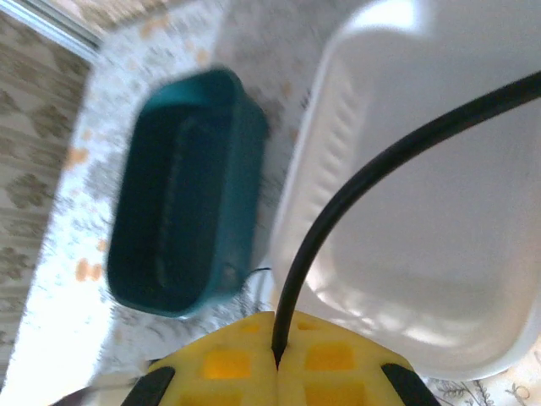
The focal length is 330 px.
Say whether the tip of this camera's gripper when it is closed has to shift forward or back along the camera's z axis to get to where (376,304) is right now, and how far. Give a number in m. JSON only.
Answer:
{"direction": "forward", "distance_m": 0.166}

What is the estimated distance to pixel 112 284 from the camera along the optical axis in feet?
1.11

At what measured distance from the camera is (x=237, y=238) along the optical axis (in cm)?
30.0

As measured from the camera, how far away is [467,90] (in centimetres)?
25.6

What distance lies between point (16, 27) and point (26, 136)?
193 millimetres

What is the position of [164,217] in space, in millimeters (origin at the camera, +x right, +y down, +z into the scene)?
(-134, 18, 406)

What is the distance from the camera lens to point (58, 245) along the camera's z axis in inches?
21.52

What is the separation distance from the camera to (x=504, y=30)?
252mm

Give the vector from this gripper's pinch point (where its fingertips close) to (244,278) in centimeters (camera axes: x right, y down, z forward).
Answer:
(-2.9, 3.8, 22.9)

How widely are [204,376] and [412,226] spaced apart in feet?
0.75

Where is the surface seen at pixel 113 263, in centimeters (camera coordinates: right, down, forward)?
(-17.1, 6.5, 35.3)

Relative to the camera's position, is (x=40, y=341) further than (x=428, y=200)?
Yes

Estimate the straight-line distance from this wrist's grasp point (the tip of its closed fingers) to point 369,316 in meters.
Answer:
0.19

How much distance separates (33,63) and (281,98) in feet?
1.79

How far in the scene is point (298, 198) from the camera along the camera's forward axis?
10.25 inches

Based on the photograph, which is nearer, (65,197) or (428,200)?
(428,200)

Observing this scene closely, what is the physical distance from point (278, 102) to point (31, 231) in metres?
0.57

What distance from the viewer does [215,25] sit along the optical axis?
45.0cm

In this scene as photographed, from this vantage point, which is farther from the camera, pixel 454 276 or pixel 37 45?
pixel 37 45

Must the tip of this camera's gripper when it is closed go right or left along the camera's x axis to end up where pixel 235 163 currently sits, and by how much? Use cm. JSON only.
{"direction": "left", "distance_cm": 3.4}

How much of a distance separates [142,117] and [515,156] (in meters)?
0.36

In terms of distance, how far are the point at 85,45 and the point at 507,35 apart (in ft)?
2.36

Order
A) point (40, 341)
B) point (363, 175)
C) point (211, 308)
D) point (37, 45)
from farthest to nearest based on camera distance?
point (37, 45) → point (40, 341) → point (211, 308) → point (363, 175)

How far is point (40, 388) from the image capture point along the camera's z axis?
1.586 feet

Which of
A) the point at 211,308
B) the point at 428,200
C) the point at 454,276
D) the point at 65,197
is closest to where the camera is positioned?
the point at 454,276

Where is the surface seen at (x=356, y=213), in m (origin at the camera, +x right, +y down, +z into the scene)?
(0.071, 0.009, 0.283)

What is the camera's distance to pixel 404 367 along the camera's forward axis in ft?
0.20
